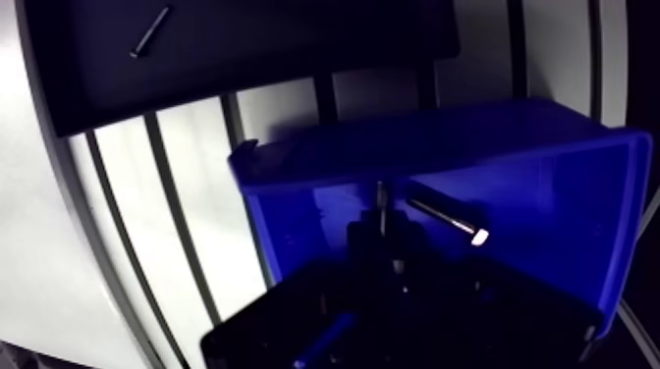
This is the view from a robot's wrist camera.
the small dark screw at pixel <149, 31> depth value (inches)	7
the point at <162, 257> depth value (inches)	9
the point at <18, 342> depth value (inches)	12
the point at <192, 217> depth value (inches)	9
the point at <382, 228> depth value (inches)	7
